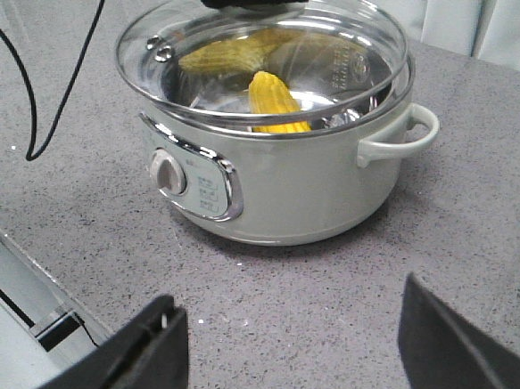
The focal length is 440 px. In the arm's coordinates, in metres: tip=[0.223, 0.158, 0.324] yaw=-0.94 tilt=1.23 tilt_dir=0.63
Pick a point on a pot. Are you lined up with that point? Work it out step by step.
Pot: pixel (294, 191)
Spot straight below the gripper: below the image
Error right in the image ≈ 0.004 m
Error up in the image ≈ 0.193 m
Image right, in the arm's axes = (cos(yaw), sin(yaw)) = (cos(-0.94), sin(-0.94)) = (0.590, -0.808)
Image up, in the arm's axes = (-sin(yaw), cos(yaw)) = (0.808, 0.590)
Move = error right × image right + error up × image up = 0.004 × (0.590, -0.808) + 0.193 × (0.808, 0.590) = (0.158, 0.111) m
Target = tip + move = (0.223, 0.158) + (0.158, 0.111) = (0.381, 0.269) m
Length of the move = √(0.158² + 0.111²) = 0.193 m
Lined up (within 0.02 m)? 0.193 ≥ 0.02, so no
